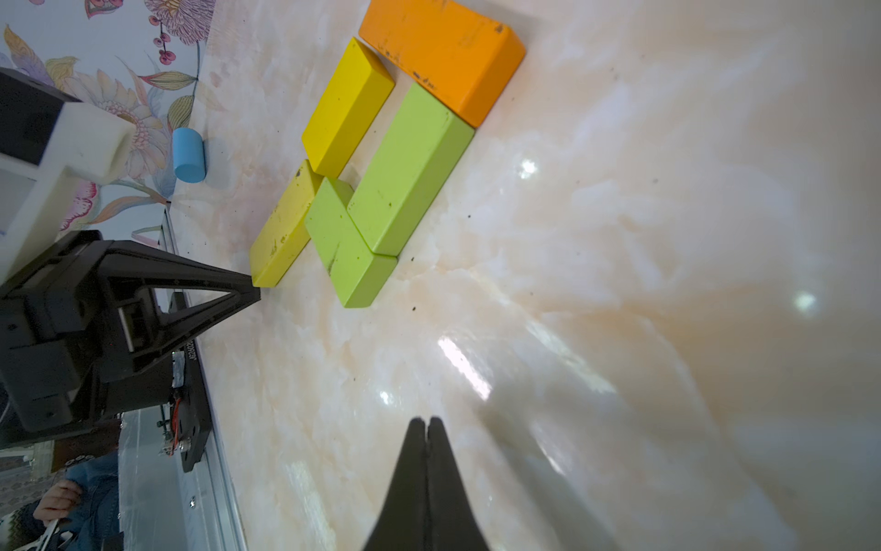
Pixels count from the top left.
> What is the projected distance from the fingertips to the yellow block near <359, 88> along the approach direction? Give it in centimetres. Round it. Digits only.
10
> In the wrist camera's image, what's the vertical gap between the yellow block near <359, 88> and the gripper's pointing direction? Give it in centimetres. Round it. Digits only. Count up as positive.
9
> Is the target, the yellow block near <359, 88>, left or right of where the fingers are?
left
